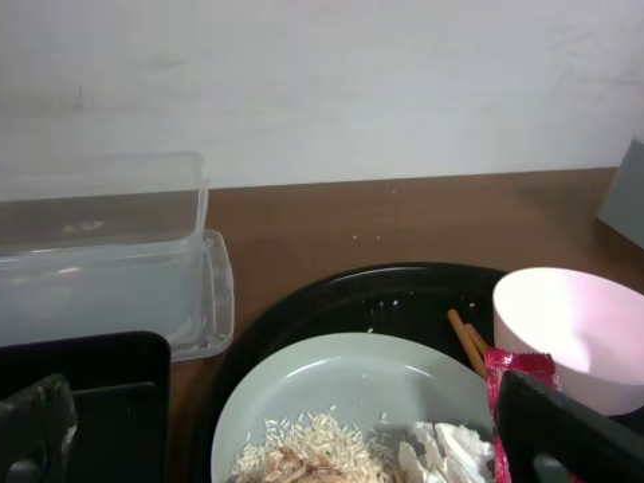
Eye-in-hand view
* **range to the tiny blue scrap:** not found
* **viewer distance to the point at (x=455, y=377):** 307 mm
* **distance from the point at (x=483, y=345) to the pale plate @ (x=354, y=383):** 112 mm
